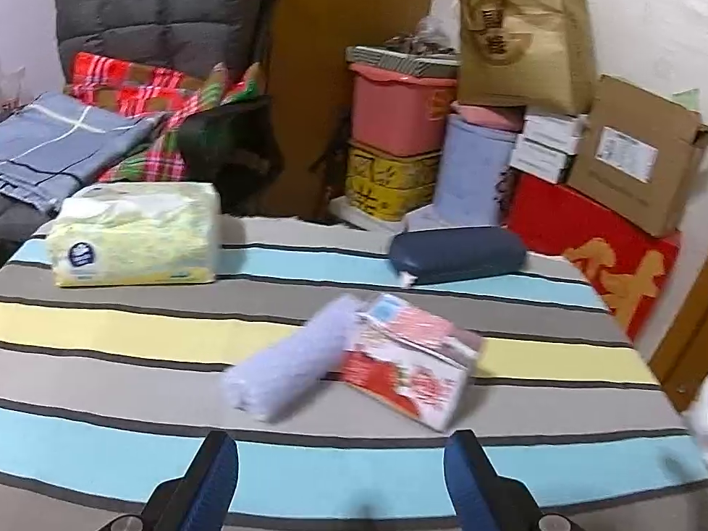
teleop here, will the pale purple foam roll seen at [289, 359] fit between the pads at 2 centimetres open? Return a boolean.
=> false
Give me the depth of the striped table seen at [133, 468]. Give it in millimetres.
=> approximately 200 millimetres
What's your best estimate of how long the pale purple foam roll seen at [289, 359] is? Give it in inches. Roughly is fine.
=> approximately 3 inches
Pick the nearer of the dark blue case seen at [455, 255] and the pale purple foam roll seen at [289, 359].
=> the pale purple foam roll
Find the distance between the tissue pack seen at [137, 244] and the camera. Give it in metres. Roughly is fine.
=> approximately 0.29 metres
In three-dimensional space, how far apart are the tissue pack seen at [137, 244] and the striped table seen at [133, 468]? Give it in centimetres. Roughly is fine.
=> approximately 17 centimetres
